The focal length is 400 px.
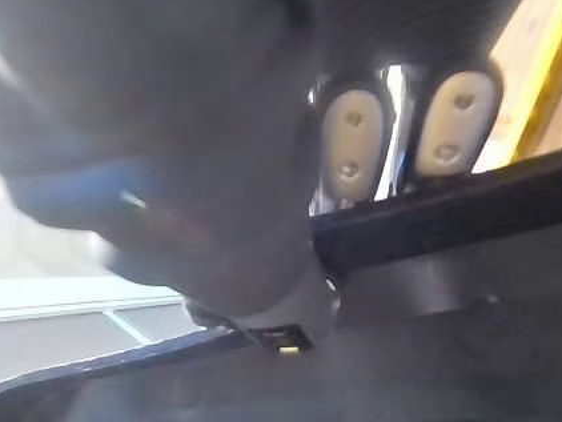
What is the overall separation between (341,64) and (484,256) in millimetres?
61

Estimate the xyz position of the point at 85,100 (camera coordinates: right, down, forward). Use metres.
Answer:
(-0.022, -0.012, 0.049)

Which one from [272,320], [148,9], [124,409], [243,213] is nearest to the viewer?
[148,9]

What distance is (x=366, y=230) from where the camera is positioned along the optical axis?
104 millimetres

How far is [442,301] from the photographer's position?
0.111 meters

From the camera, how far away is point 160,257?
6.7 cm

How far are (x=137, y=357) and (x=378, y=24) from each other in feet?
0.442

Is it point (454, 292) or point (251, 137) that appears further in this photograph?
point (454, 292)

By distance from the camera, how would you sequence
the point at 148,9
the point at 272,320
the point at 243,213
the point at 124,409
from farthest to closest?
the point at 124,409, the point at 272,320, the point at 243,213, the point at 148,9

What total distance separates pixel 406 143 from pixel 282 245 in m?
0.039

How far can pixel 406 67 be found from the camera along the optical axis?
84 mm

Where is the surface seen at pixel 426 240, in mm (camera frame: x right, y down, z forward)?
(38, 8, 103)

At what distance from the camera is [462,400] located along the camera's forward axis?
0.400 ft

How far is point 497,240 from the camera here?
9.6 centimetres

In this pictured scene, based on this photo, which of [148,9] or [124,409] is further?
[124,409]

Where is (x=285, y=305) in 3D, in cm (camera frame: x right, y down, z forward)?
(0.1, 2.3, 9.5)

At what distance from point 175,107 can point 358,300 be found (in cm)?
8.2

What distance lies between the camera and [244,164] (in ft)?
0.211

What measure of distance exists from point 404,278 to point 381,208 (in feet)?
0.085

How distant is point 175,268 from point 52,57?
35 millimetres

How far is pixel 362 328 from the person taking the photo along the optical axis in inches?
4.69

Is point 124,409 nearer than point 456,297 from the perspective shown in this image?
No

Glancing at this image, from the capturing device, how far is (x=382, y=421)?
13.0cm
